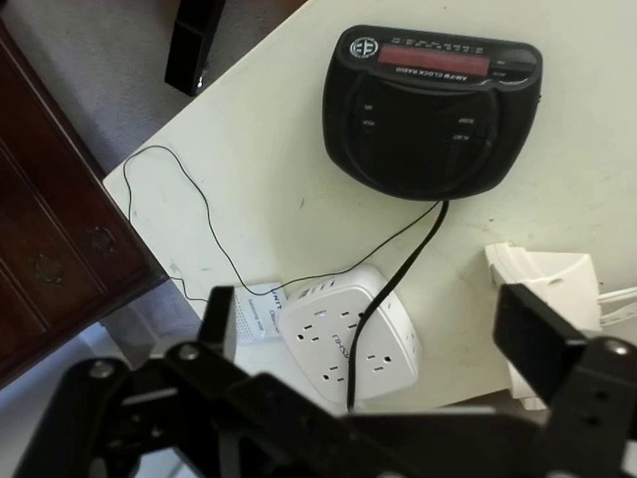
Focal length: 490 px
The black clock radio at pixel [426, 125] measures 13.4 cm across.
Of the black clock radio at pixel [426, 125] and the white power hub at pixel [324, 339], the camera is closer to the black clock radio.
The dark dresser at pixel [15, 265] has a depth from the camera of 116.7 cm.
